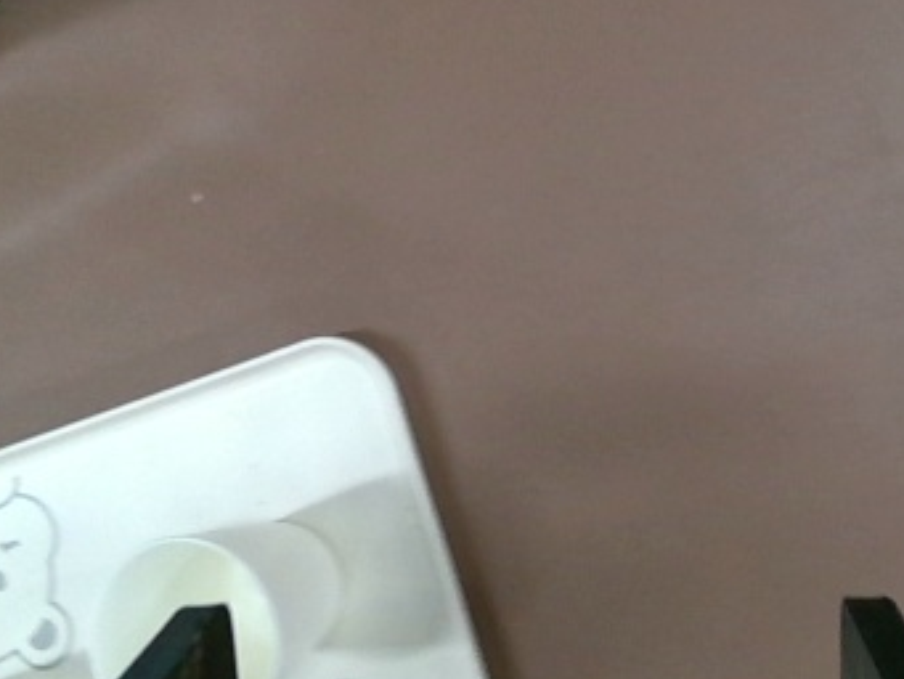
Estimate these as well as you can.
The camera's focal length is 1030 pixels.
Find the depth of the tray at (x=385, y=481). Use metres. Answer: 0.452
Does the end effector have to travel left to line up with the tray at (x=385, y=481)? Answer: Yes
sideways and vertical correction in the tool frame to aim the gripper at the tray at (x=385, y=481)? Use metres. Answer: 0.083 to the left and 0.077 down
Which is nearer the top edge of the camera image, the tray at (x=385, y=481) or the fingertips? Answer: The tray at (x=385, y=481)
